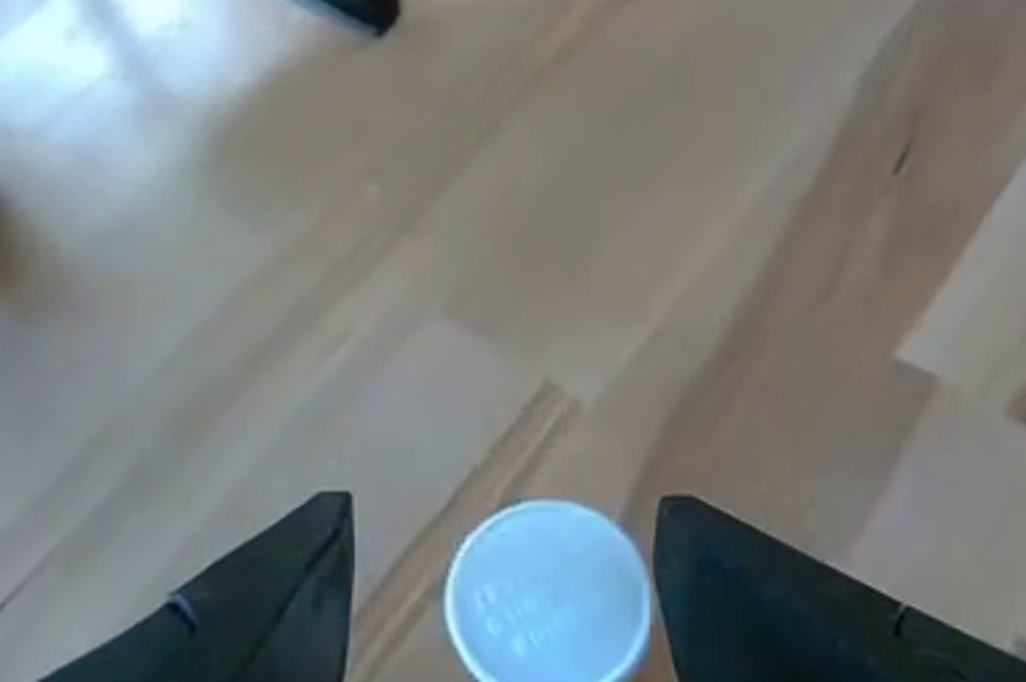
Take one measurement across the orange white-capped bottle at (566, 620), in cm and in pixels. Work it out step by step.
Actual size ≈ 2.6 cm
Edge pixels: (447, 620), (651, 620)
Size in the image = 651 - 447 = 204 px
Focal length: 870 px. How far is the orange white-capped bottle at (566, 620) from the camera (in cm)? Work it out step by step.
Distance = focal length × actual size / size in the image = 870 × 2.6 / 204 = 11.1 cm
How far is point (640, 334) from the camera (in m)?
0.193
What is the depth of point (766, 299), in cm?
19.3
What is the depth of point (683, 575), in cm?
9.7
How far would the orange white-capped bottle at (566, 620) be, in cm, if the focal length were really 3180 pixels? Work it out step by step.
Distance = focal length × actual size / size in the image = 3180 × 2.6 / 204 = 40.5 cm
